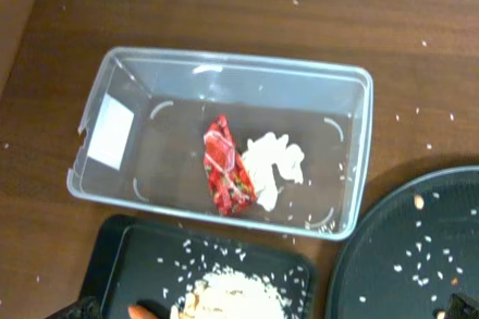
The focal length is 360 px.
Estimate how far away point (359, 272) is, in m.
0.42
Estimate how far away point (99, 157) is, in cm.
42.8
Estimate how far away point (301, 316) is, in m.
0.42
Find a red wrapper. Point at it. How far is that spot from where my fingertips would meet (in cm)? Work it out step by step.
Where the fingertips would meet: pixel (271, 315), depth ≈ 9.5 cm
Red wrapper: pixel (233, 194), depth ≈ 45.3 cm
Forward = object depth - fingertip depth = 45.3 - 9.5 = 35.8 cm
Right of the fingertips ≈ -5.3 cm
Down from the fingertips ≈ -2.9 cm
Straight-line distance = sqrt(forward^2 + right^2 + down^2) = sqrt(35.8^2 + (-5.3)^2 + (-2.9)^2) = 36.3 cm
